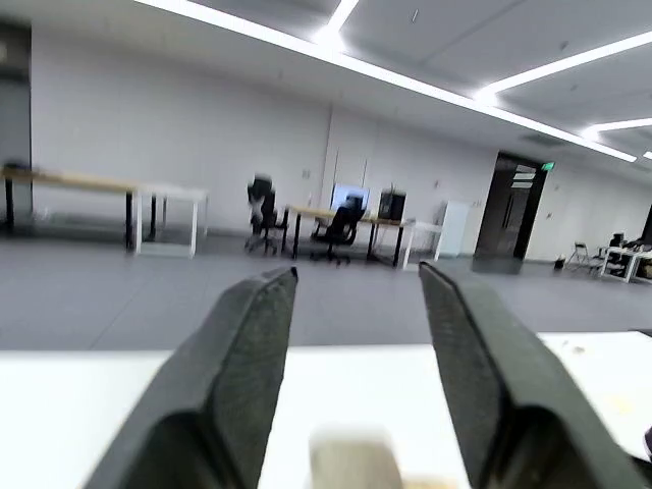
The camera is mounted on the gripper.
distance camera to the point at x=478, y=326: 0.062 m
distance camera to the point at x=221, y=306: 0.069 m
distance camera to the point at x=437, y=319: 0.082 m
distance camera to the point at x=261, y=434: 0.071 m
distance camera to the point at x=468, y=328: 0.064 m
distance camera to the point at x=245, y=288: 0.074 m
